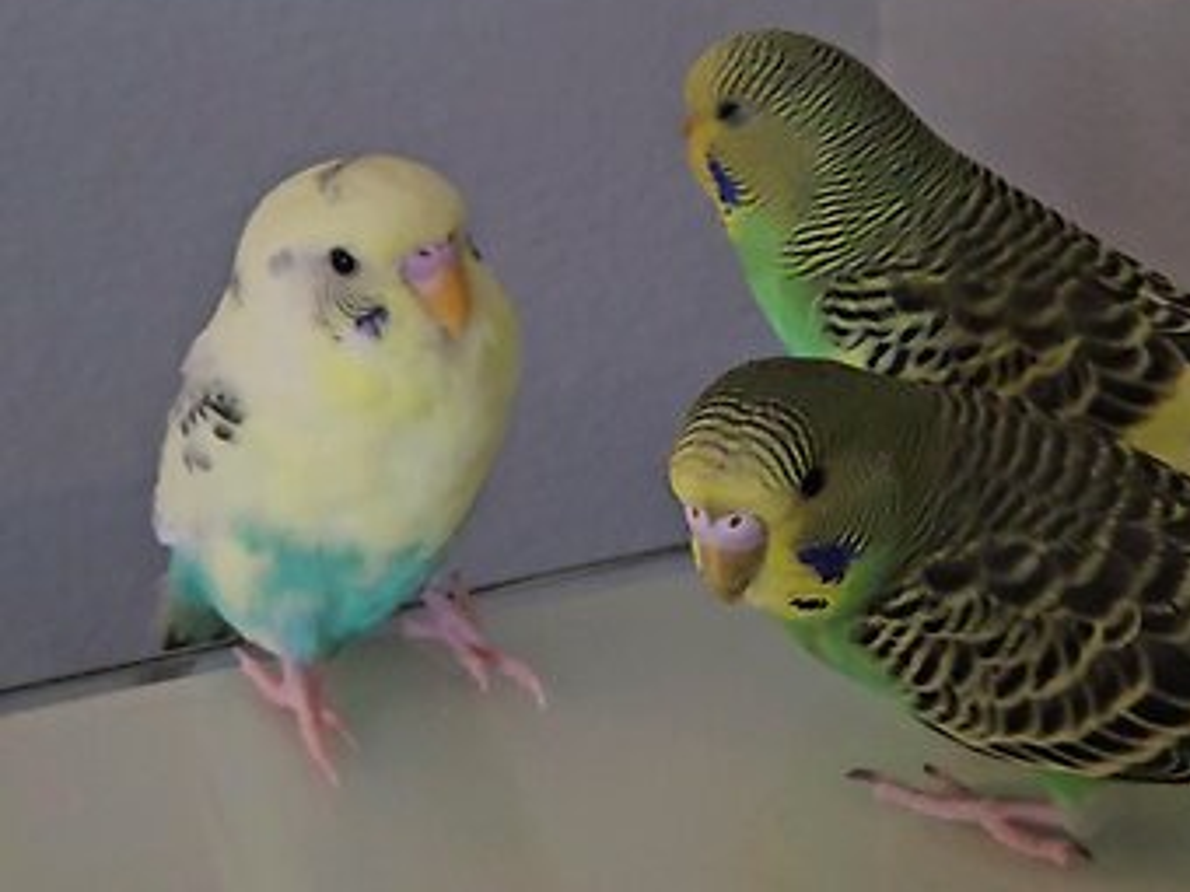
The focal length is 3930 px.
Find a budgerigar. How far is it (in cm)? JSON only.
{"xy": [337, 428], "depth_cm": 60.4}
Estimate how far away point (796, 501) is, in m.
0.564
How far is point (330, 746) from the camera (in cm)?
64.0
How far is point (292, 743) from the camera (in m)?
0.643
